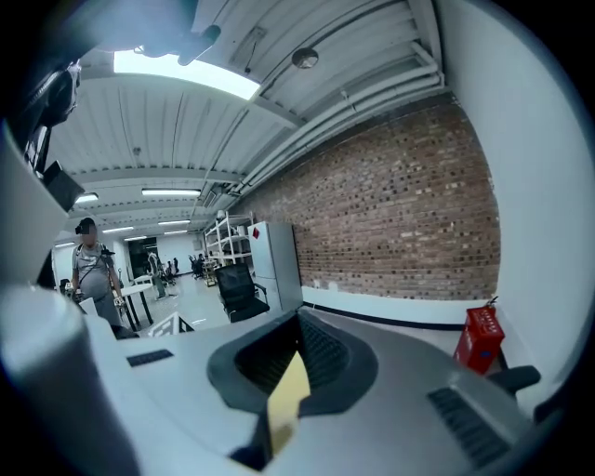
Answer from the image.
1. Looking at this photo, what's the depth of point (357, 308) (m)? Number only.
1.69
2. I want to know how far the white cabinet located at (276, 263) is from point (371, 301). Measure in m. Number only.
1.35
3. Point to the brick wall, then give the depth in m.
(409, 215), 1.20m
